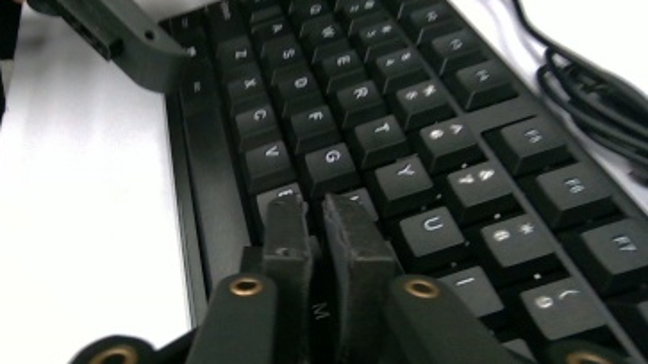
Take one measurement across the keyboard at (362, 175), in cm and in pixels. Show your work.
True size ~ 13.5 cm
Edge pixels: (175, 175), (606, 175)
Apparent size = 606 - 175 = 431 px
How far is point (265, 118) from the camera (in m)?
0.15
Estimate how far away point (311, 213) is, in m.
0.12
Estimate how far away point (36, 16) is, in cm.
25.2
